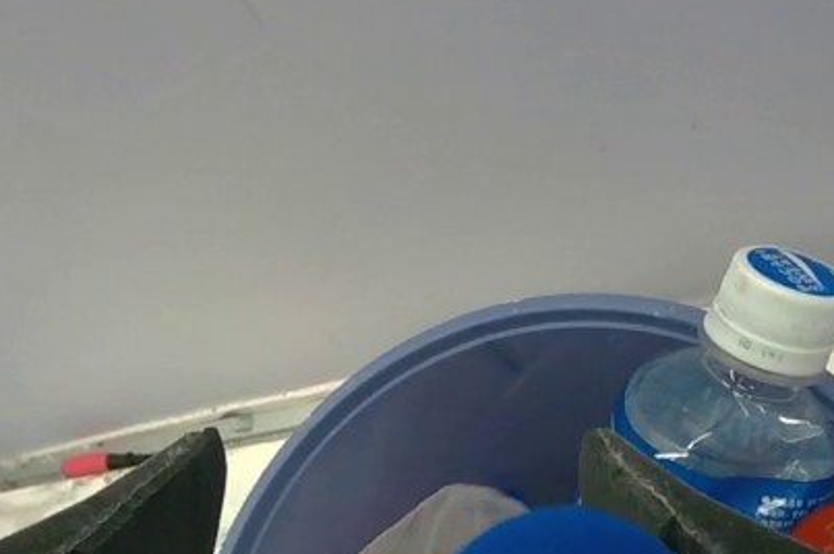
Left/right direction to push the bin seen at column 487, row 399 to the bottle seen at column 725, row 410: right.
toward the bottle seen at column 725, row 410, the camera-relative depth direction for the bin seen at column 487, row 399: closer
